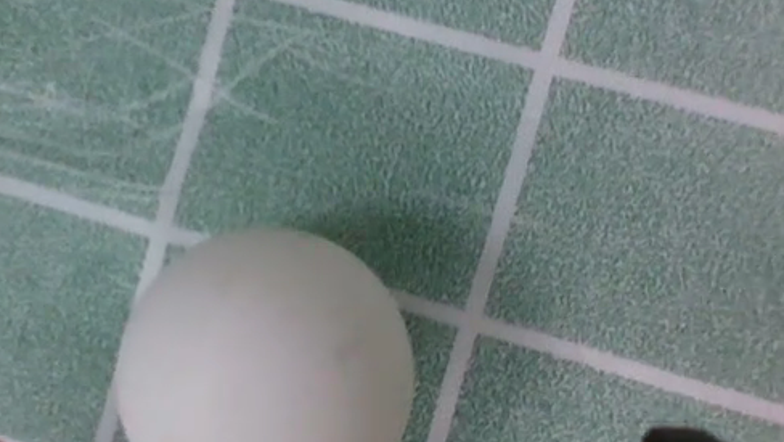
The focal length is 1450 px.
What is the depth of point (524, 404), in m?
0.213
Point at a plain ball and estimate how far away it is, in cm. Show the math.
Position in the image: (262, 359)
Endpoints: (118, 380), (413, 380)
Span in pixels = 413 - 118 = 295 px
Physical span ≈ 3.9 cm
Depth = focal length × physical span / span in pixels = 1450 × 3.9 / 295 = 19.2 cm
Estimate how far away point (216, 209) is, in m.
0.219
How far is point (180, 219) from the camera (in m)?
0.220
